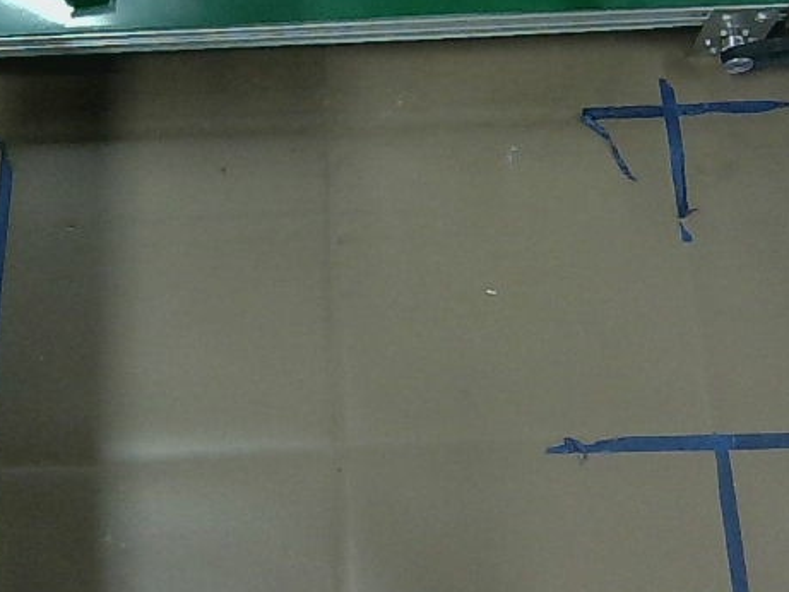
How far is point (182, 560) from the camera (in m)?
0.766
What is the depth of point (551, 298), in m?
0.825
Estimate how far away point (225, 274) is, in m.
0.839
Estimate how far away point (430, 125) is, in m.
0.879
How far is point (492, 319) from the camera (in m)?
0.819
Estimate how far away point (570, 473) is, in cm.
77.4
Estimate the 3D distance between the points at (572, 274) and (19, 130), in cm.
41.8
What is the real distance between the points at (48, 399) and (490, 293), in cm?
31.0
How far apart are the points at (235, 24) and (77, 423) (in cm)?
29.5
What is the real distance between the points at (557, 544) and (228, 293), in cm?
27.2
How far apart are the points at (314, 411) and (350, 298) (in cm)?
8.2
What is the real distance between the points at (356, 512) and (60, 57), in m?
0.398
